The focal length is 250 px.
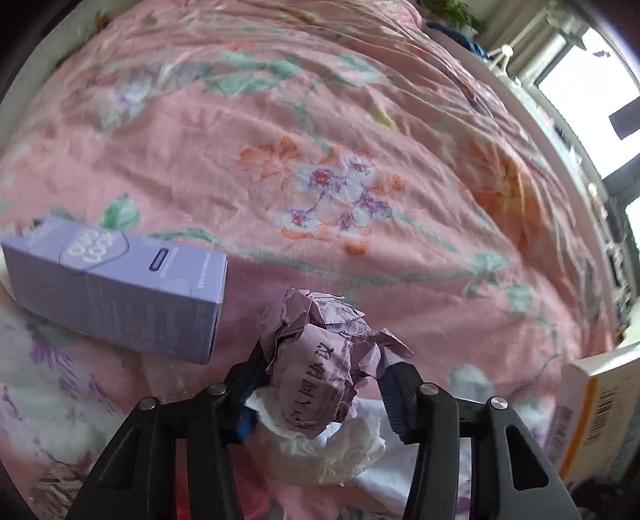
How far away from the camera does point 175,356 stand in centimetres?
8.6

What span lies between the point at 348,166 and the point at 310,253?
7.9 centimetres

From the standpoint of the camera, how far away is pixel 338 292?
13.6cm

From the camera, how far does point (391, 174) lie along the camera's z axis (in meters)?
0.176

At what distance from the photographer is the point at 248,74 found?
17.4 cm

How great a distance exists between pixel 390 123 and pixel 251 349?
0.794ft

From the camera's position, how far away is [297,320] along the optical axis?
0.304ft

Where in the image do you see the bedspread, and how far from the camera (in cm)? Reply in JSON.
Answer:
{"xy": [320, 140], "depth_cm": 16.5}

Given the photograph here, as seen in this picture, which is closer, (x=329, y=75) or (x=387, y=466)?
(x=387, y=466)

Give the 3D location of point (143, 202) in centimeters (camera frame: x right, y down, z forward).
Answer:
(-10.5, -4.4, 11.2)

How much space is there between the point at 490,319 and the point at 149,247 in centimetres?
22.3

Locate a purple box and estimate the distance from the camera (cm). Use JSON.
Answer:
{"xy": [116, 280], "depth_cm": 6.4}

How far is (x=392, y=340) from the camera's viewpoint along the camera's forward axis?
9.9 centimetres

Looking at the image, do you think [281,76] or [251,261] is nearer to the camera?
[251,261]

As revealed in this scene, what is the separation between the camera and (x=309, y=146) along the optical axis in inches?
6.31

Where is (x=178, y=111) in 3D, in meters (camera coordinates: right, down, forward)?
(-0.116, -0.133, 0.139)

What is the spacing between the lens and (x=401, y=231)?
160 millimetres

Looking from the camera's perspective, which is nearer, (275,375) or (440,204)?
(275,375)

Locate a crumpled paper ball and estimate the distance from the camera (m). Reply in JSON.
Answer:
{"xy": [320, 360], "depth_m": 0.080}

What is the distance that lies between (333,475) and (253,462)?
0.133ft
